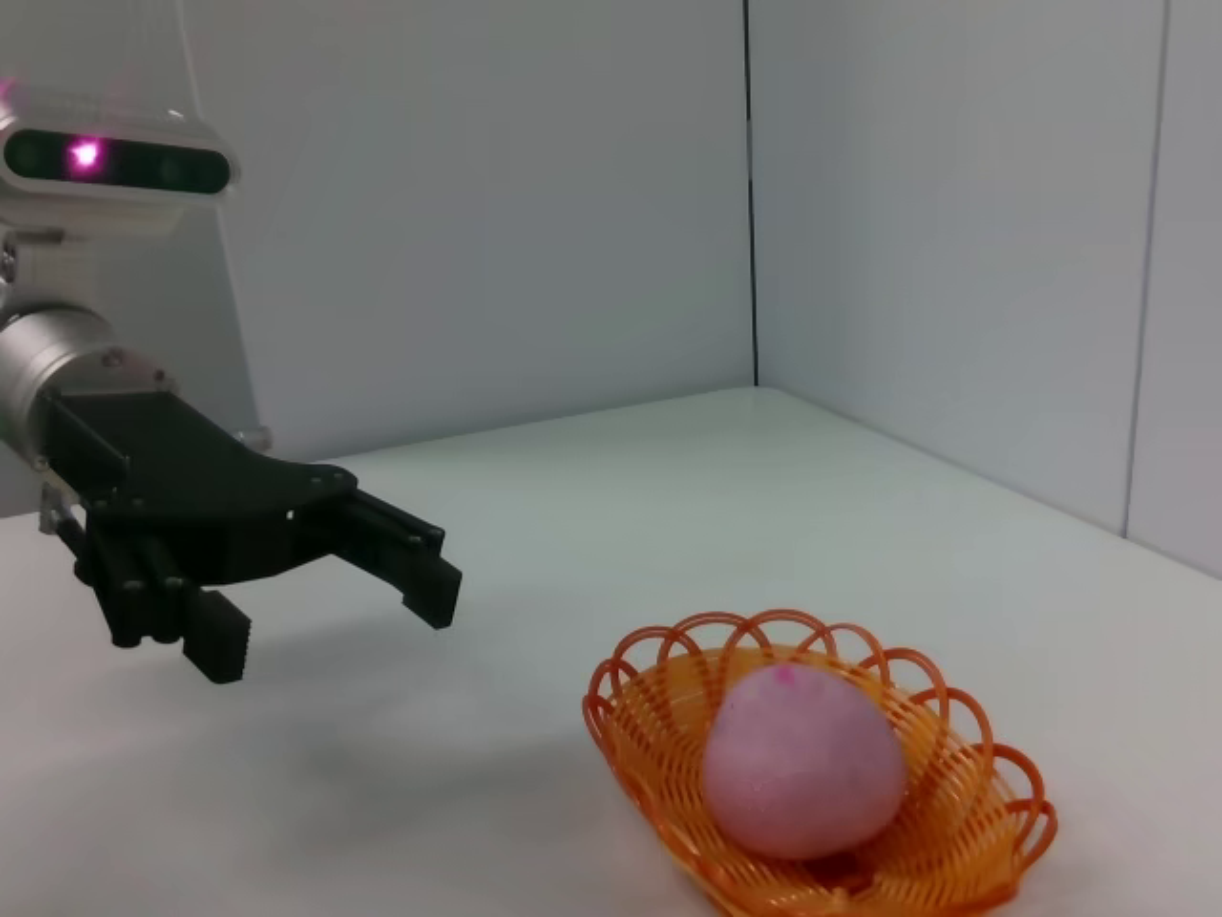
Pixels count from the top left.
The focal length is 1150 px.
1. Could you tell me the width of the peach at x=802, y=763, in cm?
7 centimeters
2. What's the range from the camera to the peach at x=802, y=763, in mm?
366 millimeters
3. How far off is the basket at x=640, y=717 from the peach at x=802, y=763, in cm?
9 centimeters
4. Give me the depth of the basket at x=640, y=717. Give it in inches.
17 inches
